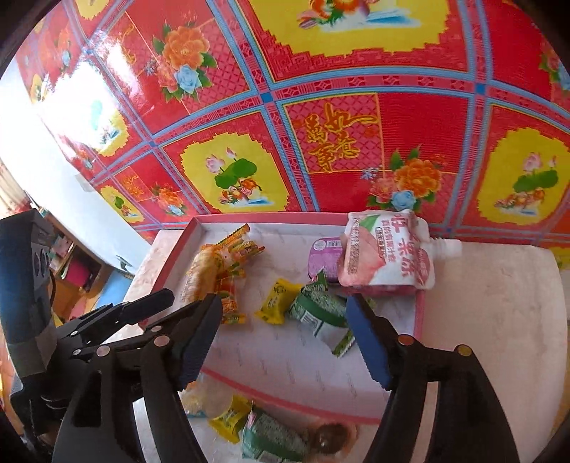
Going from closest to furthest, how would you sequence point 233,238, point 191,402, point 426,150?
point 426,150, point 191,402, point 233,238

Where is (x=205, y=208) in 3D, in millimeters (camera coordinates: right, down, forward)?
(-106, -39, 271)

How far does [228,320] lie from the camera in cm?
19.2

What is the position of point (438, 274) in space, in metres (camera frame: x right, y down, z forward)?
(0.143, 0.034, 0.168)

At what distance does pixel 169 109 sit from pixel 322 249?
19.6cm

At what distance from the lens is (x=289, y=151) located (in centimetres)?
16.8

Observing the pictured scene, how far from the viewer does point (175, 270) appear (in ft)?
0.859

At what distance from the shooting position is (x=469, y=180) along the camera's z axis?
0.126m

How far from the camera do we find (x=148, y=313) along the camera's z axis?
158 millimetres

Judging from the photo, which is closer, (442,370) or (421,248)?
(442,370)

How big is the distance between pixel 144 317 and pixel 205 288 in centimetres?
7.0

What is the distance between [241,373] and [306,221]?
16.7 centimetres

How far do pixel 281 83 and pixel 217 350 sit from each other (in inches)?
9.34

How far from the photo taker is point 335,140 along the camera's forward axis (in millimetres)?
147

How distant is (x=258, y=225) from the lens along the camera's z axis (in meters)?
0.260

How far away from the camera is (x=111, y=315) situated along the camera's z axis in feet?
0.427

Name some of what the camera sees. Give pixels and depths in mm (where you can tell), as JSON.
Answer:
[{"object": "green packet", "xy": [316, 306], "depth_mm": 153}, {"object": "purple tin", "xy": [322, 258], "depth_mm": 199}, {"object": "brown round sweet", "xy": [331, 436]}, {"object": "pink drink pouch", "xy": [386, 249], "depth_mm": 151}, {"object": "shallow pink-rimmed box", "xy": [177, 259], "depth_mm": 267}, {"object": "yellow packet", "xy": [278, 301], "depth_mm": 184}]

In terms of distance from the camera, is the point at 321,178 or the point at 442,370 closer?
the point at 442,370
